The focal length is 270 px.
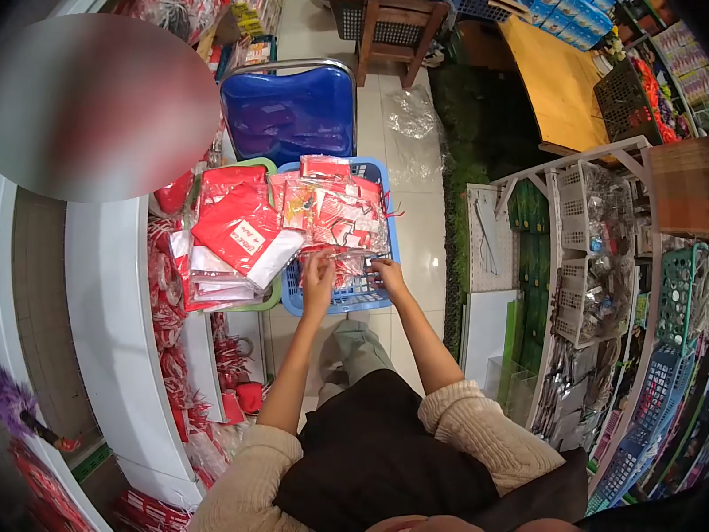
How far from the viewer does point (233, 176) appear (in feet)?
2.22

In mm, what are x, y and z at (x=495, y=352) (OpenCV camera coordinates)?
(740, 448, 1237)

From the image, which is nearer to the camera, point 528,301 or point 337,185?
point 337,185

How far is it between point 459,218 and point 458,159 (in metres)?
0.32

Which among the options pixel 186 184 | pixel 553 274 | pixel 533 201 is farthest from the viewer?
pixel 533 201

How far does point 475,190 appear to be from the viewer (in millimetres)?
1262

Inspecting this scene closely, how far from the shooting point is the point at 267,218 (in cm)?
63.6

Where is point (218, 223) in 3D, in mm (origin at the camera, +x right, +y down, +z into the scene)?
(-327, -103, 596)

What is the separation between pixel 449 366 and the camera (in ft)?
1.39

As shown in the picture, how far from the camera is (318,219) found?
2.211ft

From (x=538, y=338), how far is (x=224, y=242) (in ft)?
4.79

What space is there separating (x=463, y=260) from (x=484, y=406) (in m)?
1.07

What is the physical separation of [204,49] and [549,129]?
1.20 meters

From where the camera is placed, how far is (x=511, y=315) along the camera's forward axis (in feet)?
4.08

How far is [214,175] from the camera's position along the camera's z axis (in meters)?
0.66

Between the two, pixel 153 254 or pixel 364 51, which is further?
pixel 364 51

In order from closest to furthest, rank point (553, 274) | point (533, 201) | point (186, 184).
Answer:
point (186, 184) → point (553, 274) → point (533, 201)

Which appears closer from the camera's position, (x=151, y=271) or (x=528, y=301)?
(x=151, y=271)

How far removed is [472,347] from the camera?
124.0cm

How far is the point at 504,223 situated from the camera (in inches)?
50.66

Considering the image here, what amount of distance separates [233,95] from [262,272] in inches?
17.05

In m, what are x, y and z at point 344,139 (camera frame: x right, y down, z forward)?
(-0.025, -0.337, 0.675)

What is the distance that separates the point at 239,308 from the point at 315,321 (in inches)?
11.85
